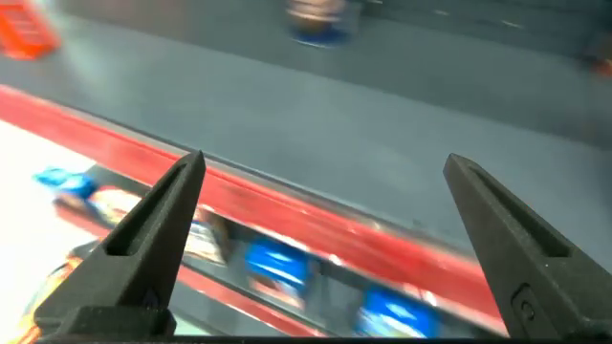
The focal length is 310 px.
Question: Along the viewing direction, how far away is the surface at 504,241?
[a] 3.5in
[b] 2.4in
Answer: a

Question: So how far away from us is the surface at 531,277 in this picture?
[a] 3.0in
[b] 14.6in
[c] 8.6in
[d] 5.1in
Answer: a

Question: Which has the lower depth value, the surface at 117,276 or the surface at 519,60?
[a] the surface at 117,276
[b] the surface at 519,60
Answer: a

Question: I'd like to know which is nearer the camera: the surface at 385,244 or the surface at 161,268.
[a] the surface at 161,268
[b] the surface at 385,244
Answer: a

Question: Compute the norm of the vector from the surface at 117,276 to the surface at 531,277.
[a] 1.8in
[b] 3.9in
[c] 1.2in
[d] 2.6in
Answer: b

